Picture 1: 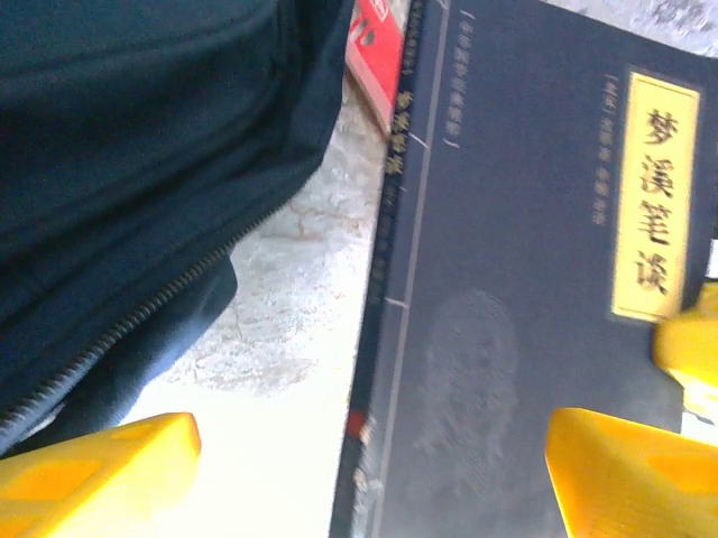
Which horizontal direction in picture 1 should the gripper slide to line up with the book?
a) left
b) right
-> b)
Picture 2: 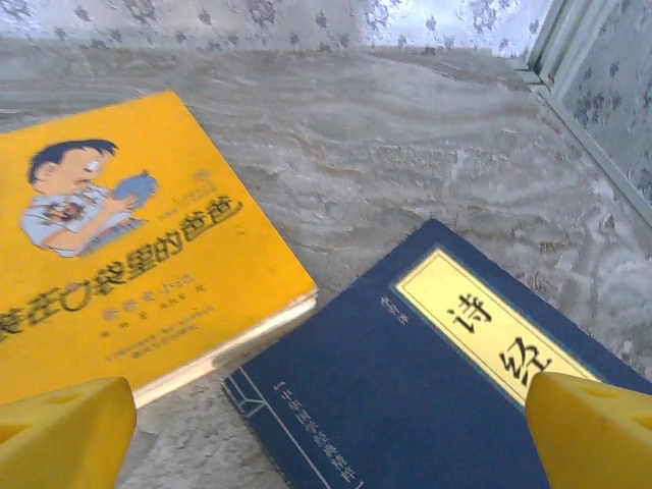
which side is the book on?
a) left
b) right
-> a)
